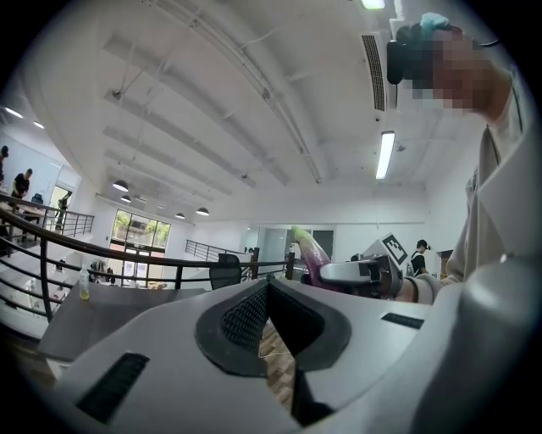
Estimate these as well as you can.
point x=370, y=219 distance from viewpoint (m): 2.74
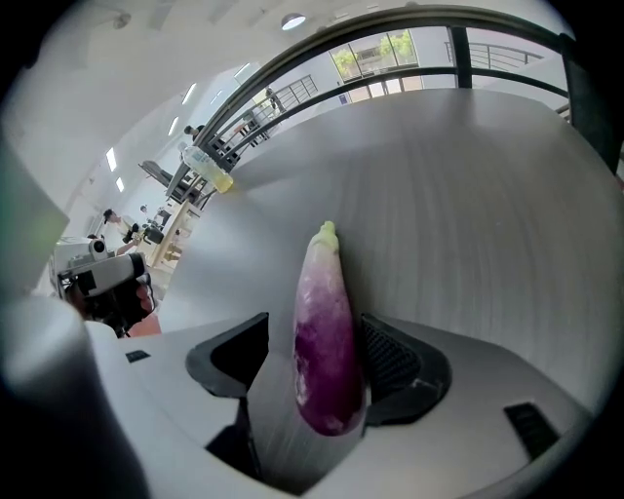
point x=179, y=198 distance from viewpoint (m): 1.66
